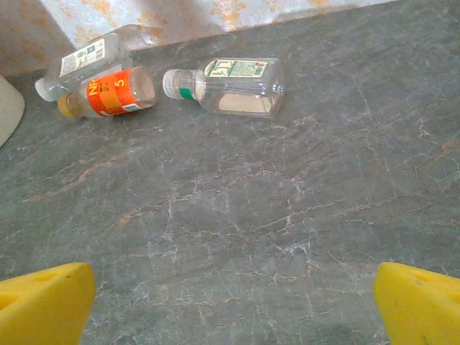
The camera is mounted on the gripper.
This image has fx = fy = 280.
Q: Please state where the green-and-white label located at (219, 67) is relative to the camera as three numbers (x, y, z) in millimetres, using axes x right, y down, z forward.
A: (-16, -125, 343)
